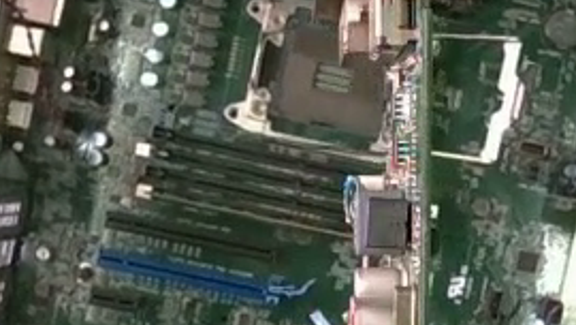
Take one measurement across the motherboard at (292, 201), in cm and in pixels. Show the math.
Physical size ≈ 29.8 cm
Opposite edges: (7, 150), (565, 251)
Size in the image = √((565 - 7)² + (251 - 150)²) = 567 px
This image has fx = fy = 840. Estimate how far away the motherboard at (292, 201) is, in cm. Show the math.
Distance = focal length · physical size / size in the image = 840 · 29.8 / 567 = 44.1 cm
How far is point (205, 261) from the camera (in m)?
0.442
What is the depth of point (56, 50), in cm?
43.5
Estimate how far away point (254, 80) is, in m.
0.437
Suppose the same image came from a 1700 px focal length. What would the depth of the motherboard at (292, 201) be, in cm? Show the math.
Distance = focal length · physical size / size in the image = 1700 · 29.8 / 567 = 89.3 cm
